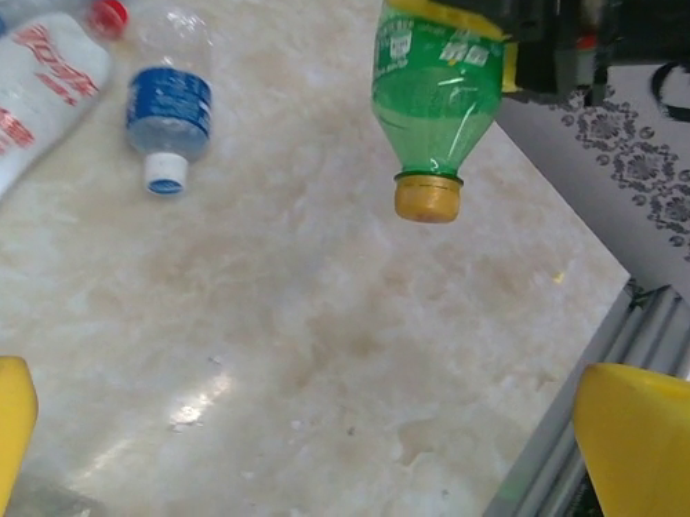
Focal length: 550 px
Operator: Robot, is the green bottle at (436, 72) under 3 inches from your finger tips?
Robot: No
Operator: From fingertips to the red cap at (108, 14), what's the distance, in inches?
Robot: Distance from the fingertips to the red cap at (108, 14): 17.4 inches.
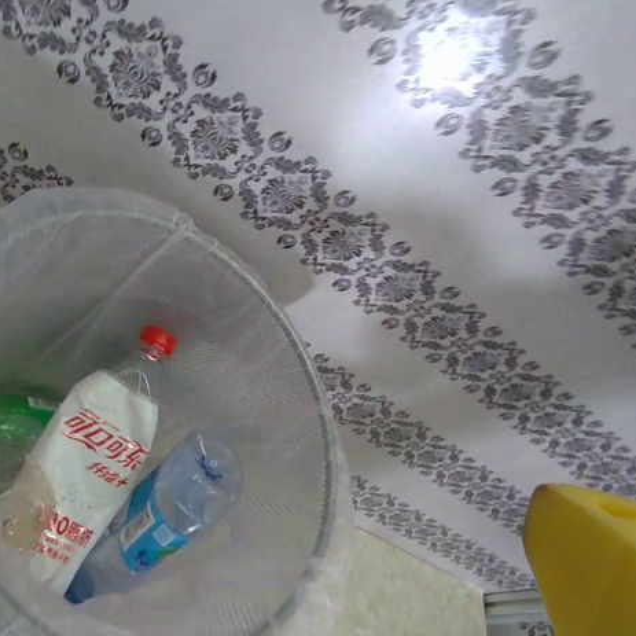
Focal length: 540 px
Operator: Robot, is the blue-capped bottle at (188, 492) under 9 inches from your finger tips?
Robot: No
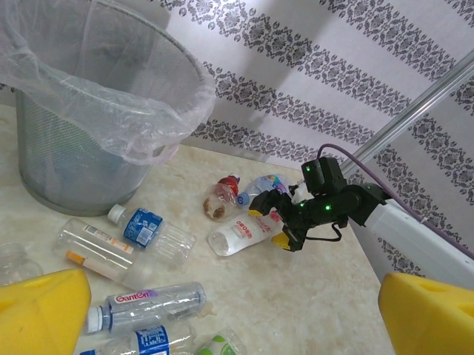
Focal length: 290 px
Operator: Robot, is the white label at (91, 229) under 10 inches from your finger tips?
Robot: No
